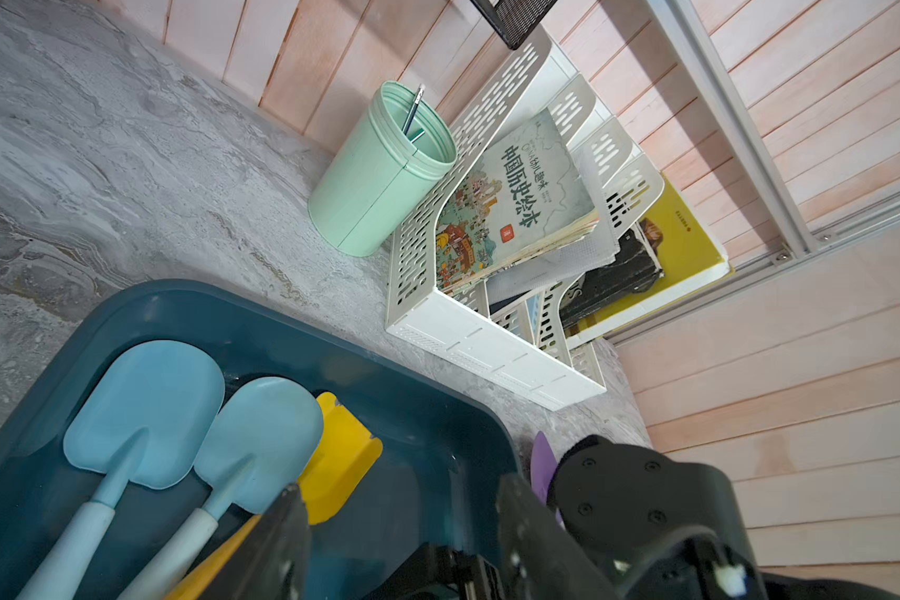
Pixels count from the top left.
Hey, is the dark teal storage box at (424, 496) within 18 centimeters of your fingertips right now? Write 1 for yes and 0 for no.
0
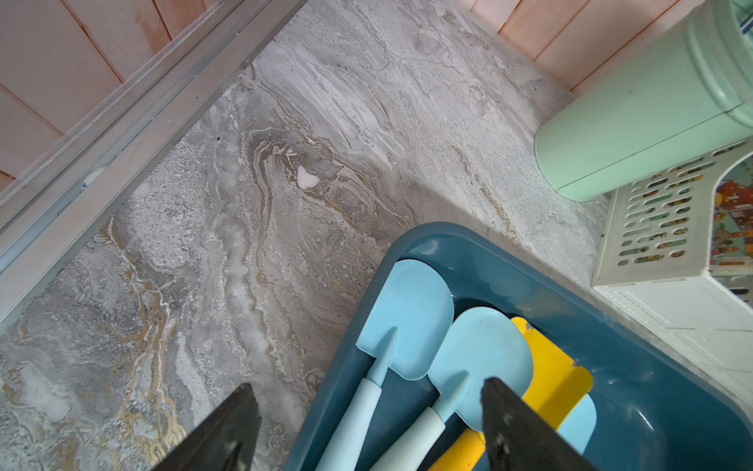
Hey, is the dark teal storage box at (670, 424) within 20 centimeters of your fingertips right now? Write 1 for yes and 0 for no.
0
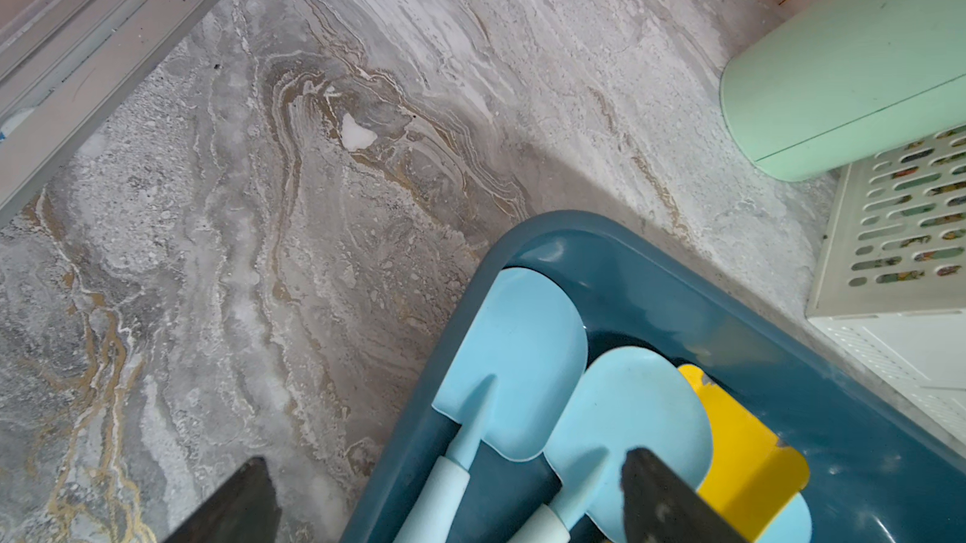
Hey, is the dark teal storage box at (915, 525) within 20 centimeters of your fingertips right now? Write 1 for yes and 0 for no.
0
